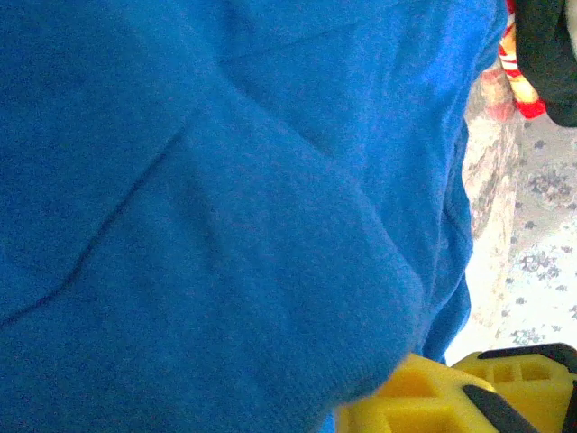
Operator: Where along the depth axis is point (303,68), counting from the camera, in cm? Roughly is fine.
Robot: It's about 9 cm away.
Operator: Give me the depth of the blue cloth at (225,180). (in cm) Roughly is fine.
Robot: Depth: 7 cm.
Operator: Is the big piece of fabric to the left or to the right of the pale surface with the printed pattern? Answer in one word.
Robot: Left
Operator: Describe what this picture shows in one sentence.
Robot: A blue piece of fabric fills most of the view, with yellow and black gripper parts at the bottom right and a pale patterned surface at the right edge.
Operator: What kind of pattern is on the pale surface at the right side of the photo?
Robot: small grey floral-looking clusters
